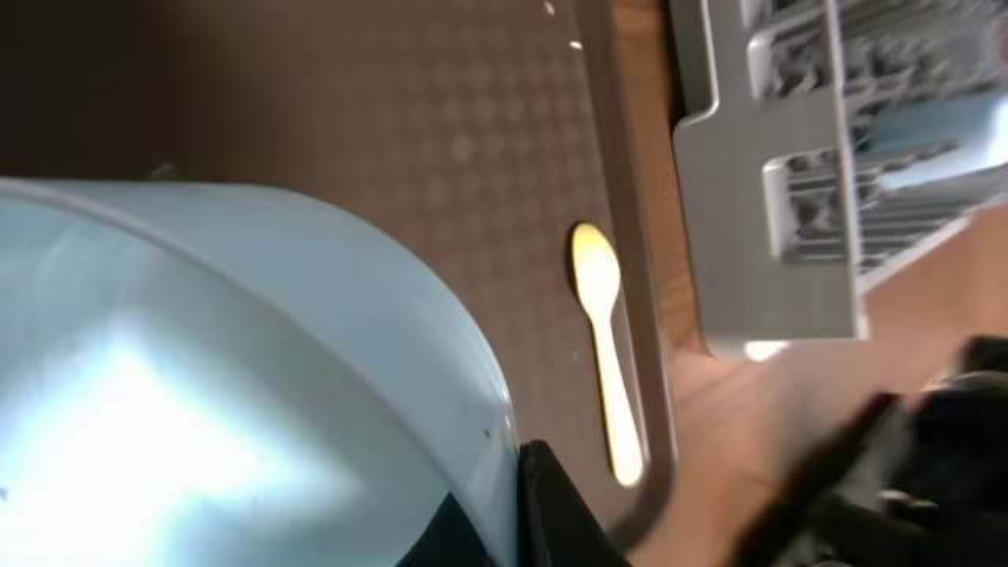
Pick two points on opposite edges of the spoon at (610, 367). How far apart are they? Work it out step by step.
Real size ≈ 16.2 cm
Edges: (590, 224), (627, 486)
Size in pixels = √((627 − 590)² + (486 − 224)²) = 265 px
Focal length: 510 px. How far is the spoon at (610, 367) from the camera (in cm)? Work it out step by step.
Depth = focal length × real size / size in pixels = 510 × 16.2 / 265 = 31.2 cm
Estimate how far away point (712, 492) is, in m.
0.38
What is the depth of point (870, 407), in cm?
53.2
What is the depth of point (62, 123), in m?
0.17
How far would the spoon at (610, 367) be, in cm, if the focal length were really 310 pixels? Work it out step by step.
Depth = focal length × real size / size in pixels = 310 × 16.2 / 265 = 19.0 cm
